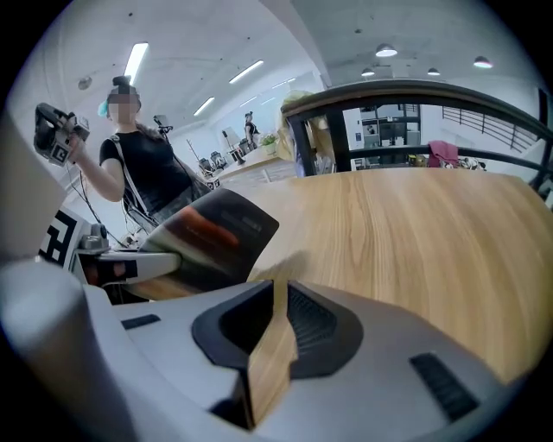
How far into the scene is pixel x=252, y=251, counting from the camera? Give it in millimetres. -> 204 mm
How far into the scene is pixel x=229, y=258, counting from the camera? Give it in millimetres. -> 181 mm
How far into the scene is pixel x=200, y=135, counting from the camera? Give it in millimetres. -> 4511 mm
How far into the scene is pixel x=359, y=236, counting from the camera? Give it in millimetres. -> 207 mm
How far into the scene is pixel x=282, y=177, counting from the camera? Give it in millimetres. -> 2540 mm
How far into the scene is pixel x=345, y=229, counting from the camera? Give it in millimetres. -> 230 mm
